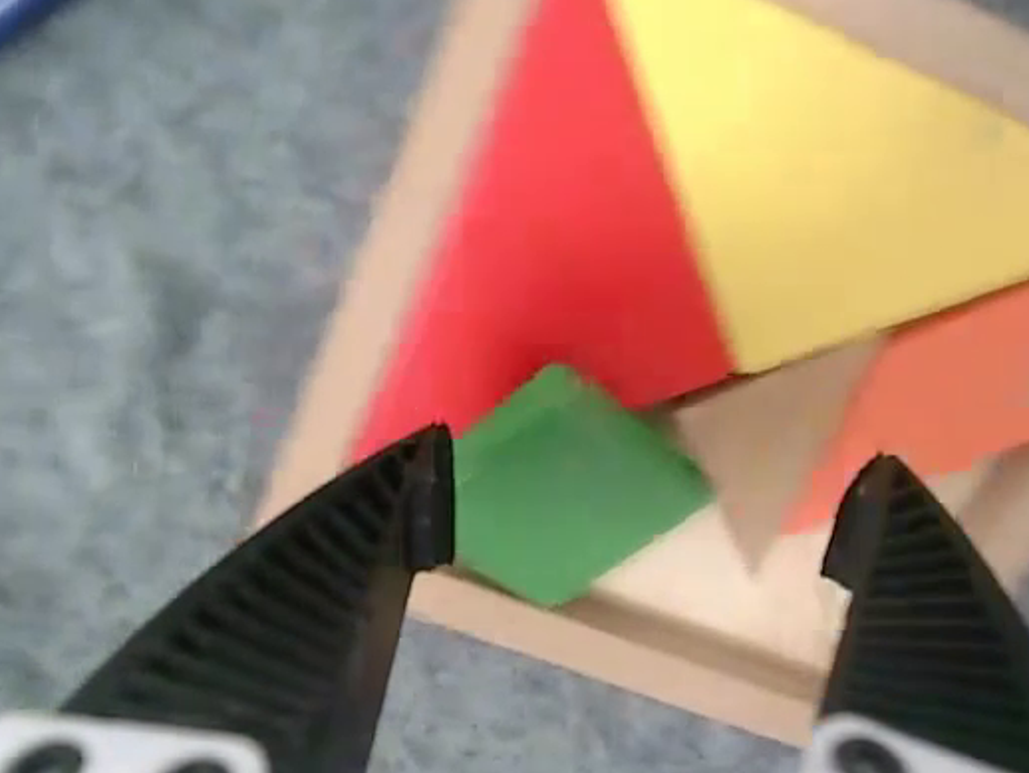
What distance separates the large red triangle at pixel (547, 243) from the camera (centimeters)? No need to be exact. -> ~13cm.
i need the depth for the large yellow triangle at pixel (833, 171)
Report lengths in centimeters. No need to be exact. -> ~13cm.
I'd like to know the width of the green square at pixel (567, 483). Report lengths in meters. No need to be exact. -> ~0.04m.
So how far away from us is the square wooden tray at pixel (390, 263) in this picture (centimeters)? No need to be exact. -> ~13cm.
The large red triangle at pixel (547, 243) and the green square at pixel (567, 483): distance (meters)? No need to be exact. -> ~0.04m.
